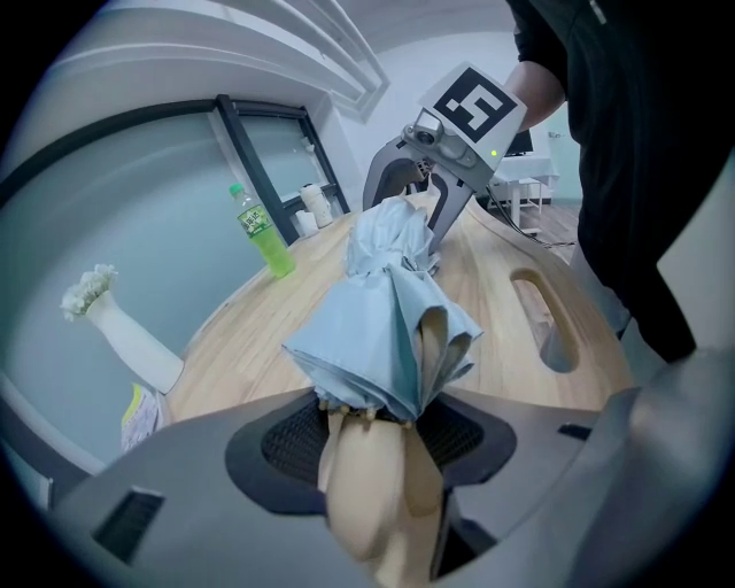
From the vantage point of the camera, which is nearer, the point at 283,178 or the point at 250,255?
the point at 250,255

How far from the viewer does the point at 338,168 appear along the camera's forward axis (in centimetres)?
144.7

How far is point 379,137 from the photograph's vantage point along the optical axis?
1550 millimetres

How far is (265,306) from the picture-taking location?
0.32 m

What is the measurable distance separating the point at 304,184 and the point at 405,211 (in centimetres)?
154.3

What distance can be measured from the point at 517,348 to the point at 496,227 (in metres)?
0.22

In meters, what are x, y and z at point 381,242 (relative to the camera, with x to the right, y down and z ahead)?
(0.010, -0.046, 0.146)

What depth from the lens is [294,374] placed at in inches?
6.30

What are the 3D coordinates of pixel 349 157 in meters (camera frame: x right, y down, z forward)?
(-0.188, -1.298, 1.360)

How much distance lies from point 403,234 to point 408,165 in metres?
0.10

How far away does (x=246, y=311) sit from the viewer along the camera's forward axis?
0.34m

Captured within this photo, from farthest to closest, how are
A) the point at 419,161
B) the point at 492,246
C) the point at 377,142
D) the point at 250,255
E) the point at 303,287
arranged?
the point at 377,142, the point at 250,255, the point at 303,287, the point at 492,246, the point at 419,161

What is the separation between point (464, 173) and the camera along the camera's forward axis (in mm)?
140

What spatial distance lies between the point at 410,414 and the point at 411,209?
0.18 m

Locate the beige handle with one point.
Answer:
(369, 493)

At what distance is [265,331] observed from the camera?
0.24m

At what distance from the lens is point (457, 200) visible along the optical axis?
0.16 meters
